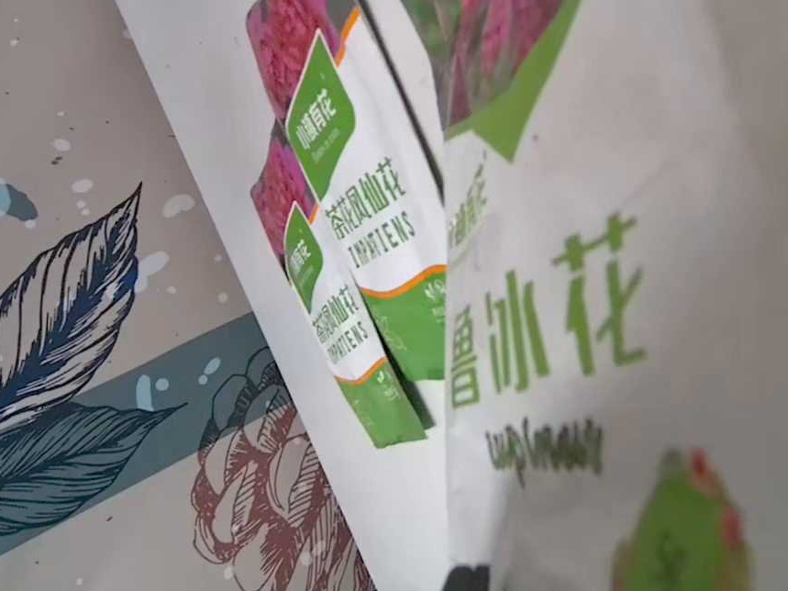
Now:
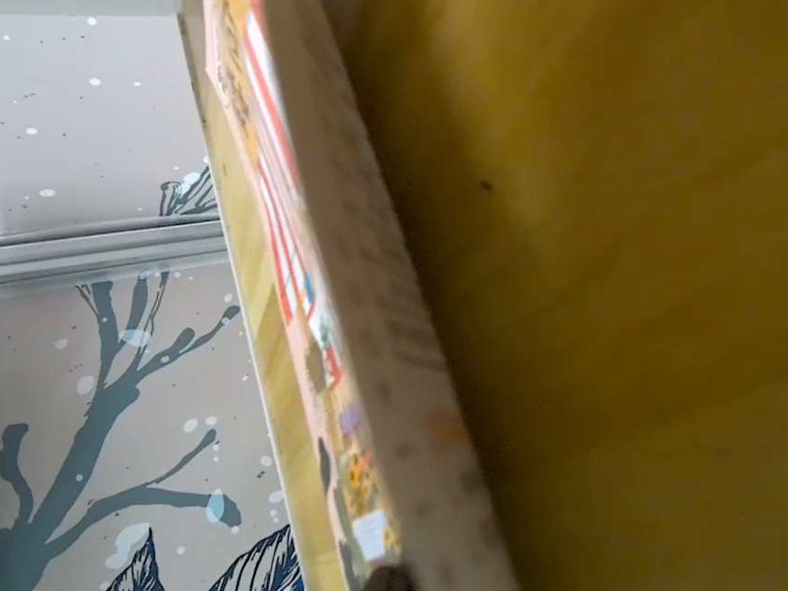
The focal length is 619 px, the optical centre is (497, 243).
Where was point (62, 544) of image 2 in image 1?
out of view
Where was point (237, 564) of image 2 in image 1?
[39, 262]
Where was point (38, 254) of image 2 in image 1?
out of view
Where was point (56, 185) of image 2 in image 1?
out of view
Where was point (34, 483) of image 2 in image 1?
out of view
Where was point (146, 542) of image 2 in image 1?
out of view
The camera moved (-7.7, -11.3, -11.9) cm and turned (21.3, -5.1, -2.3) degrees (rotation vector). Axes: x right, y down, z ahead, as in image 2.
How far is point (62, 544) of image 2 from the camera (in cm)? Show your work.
Match in image 1: out of view, so can't triangulate
Depth ≈ 59.1 cm
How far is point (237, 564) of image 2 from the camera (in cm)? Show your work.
Match in image 1: (39, 262)
Lens distortion: small, but non-square pixels can throw off triangulation
Depth ≈ 63.5 cm
